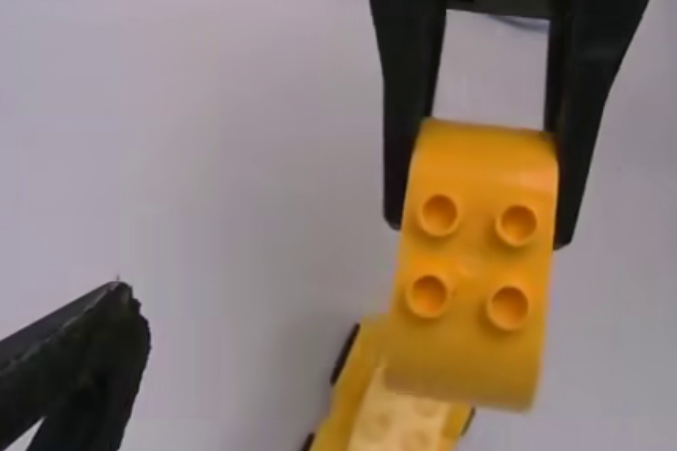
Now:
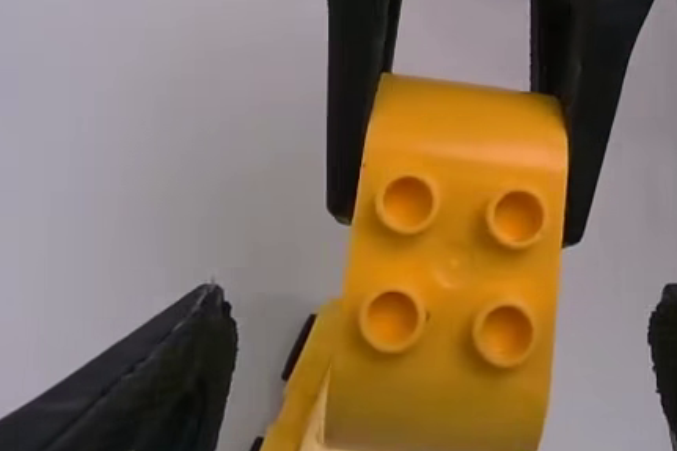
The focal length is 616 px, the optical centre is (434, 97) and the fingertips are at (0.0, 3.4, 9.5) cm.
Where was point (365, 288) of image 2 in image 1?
[410, 273]
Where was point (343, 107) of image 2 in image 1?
[394, 143]
